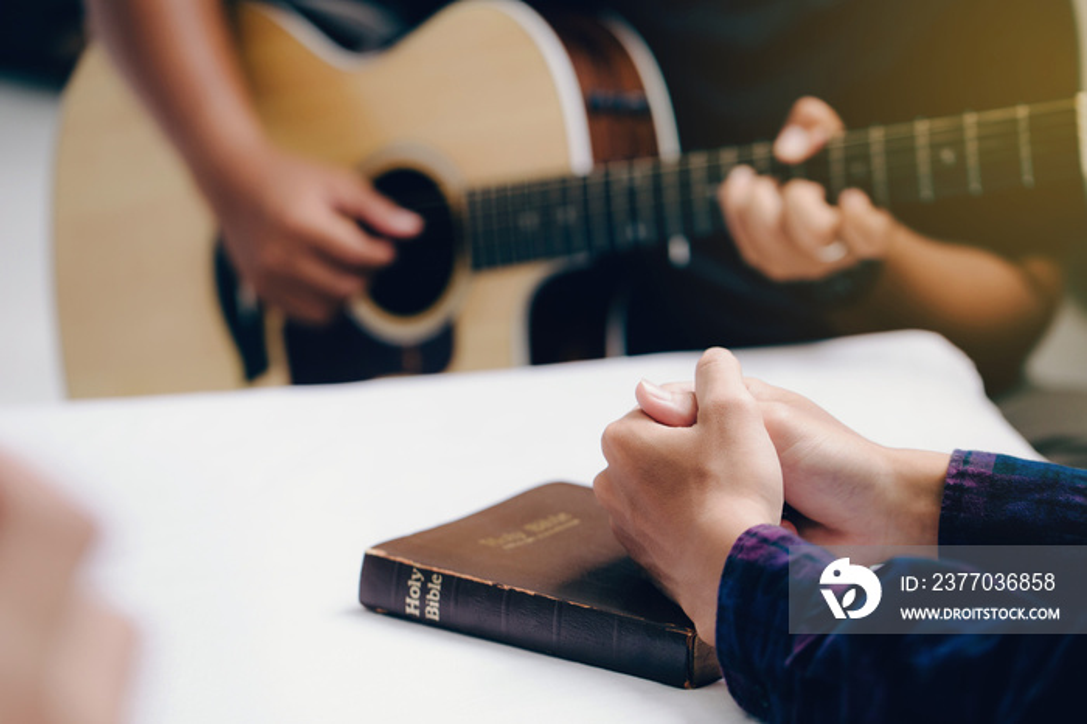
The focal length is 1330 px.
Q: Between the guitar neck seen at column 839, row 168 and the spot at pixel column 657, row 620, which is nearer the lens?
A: spot at pixel column 657, row 620
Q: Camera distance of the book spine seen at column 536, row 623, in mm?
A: 581
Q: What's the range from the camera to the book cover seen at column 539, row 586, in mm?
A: 582
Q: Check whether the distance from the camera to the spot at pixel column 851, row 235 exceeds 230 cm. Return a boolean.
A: false
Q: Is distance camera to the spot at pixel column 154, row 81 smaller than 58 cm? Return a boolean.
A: false
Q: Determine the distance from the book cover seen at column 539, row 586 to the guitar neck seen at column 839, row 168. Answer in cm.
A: 53.5
